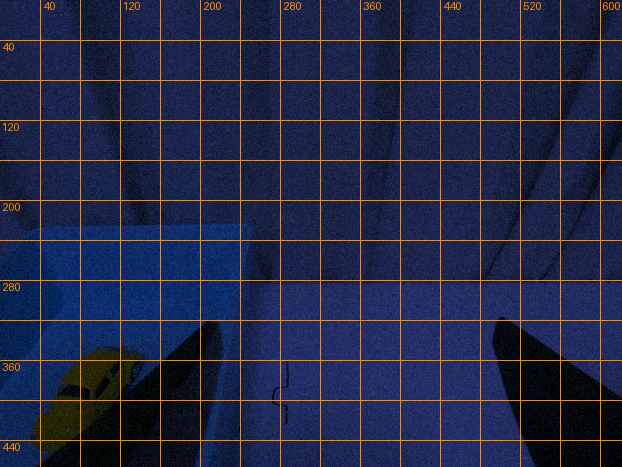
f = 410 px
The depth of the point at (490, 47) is 14 inches.
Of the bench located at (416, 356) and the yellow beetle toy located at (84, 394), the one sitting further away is the bench.
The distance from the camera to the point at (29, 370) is 16 inches.
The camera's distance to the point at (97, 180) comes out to 17 inches.
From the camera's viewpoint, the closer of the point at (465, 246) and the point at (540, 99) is the point at (540, 99).
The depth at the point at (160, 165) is 17 inches.
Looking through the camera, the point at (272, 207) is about 18 inches away.
